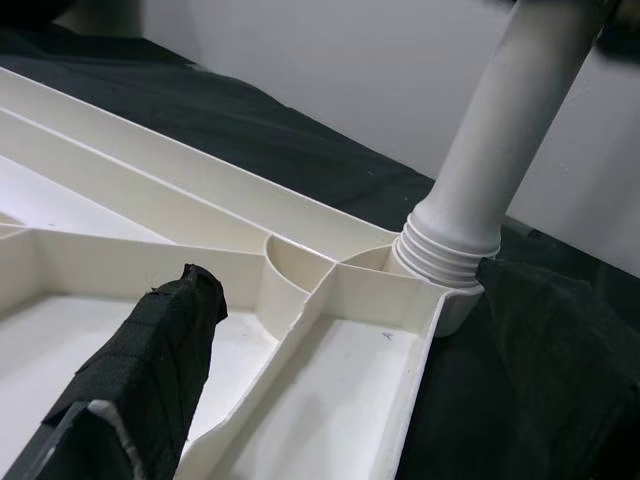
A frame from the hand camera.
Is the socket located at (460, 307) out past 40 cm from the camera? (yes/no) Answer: No
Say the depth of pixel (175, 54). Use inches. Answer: The camera is 31.7 in from pixel (175, 54).
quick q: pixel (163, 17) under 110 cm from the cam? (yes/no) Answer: Yes
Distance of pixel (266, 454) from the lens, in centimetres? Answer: Estimated at 15.3 cm.
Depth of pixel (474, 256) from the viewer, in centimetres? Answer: Estimated at 21.9 cm.
